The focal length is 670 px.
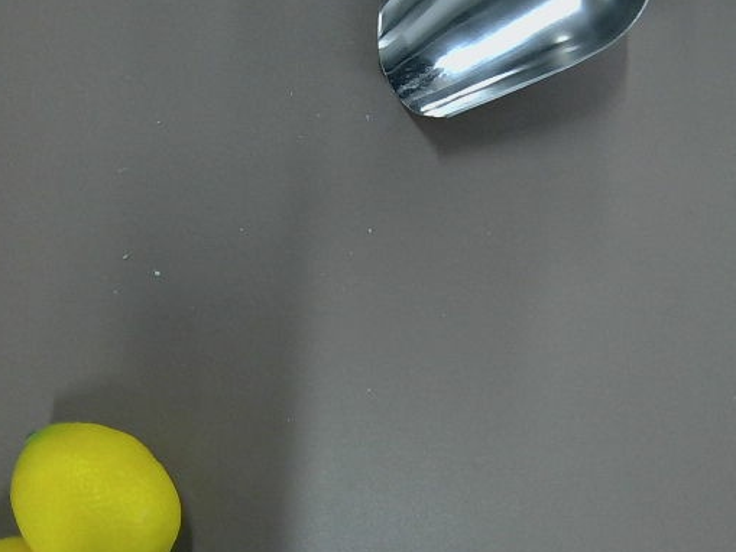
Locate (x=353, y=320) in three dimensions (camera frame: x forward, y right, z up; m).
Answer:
(0.368, -0.008, -0.024)

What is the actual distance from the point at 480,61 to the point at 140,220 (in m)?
0.203

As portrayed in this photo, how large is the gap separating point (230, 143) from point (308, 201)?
0.176 feet

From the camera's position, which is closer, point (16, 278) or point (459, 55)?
point (459, 55)

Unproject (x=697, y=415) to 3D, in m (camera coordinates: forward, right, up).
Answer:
(0.359, 0.180, -0.076)

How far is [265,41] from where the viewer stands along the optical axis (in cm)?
37.0

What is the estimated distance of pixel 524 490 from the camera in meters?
0.363

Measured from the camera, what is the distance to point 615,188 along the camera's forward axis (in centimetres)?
36.0

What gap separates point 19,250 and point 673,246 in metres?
0.359

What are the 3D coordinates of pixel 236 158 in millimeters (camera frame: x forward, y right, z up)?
(371, -72, 65)

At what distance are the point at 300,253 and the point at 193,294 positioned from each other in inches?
2.46

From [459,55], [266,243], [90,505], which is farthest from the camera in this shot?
[266,243]

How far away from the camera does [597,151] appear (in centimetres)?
36.1

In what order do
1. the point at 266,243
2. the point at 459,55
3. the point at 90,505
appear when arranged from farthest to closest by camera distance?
1. the point at 266,243
2. the point at 459,55
3. the point at 90,505

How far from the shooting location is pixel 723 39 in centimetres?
35.7

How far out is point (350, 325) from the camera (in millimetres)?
368

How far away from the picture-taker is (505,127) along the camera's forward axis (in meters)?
0.363

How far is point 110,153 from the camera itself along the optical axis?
37.4 cm

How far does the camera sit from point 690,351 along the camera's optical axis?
35.9 cm

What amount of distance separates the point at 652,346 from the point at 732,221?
81mm

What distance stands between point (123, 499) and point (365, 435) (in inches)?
4.83

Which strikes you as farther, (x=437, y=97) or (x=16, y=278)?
(x=16, y=278)
